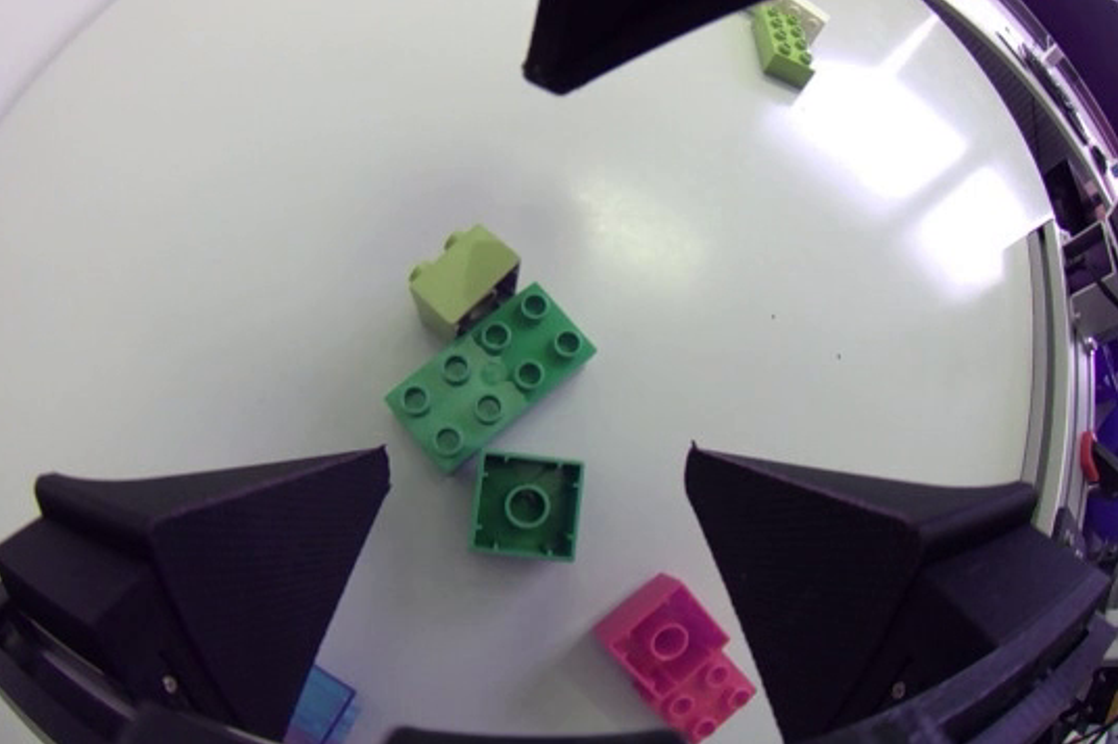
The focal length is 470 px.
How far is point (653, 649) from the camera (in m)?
0.123
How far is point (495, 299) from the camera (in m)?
0.155
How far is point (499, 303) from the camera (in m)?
0.155
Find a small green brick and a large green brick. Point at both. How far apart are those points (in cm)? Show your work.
Small green brick: pixel (528, 486), depth ~ 13.4 cm
Large green brick: pixel (501, 365), depth ~ 14.8 cm
Gap in the image plane ~ 3.6 cm
Depth gap = 14.8 - 13.4 = 1.4 cm
Distance = sqrt(gap in the image plane**2 + depth gap**2) = sqrt(3.6**2 + 1.4**2) = 3.9 cm
